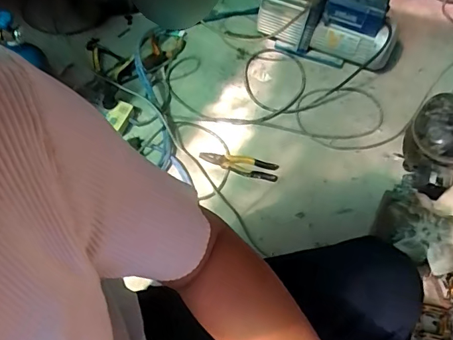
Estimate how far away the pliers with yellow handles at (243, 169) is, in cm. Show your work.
Endpoints: (198, 154), (277, 177)
True size ≈ 20.9 cm
Apparent size = sqrt((277 - 198)^2 + (177 - 154)^2) = 82 px
Focal length ≈ 450 px
Distance from the camera = focal length * true size / apparent size = 450 * 20.9 / 82 = 114.7 cm
